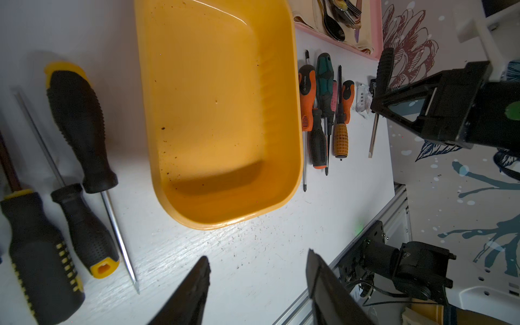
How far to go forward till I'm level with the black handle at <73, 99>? approximately 76 mm
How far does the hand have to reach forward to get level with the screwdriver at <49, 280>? approximately 16 mm
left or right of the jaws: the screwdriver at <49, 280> left
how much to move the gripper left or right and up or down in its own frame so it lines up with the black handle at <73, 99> left 137 mm, up 64 mm
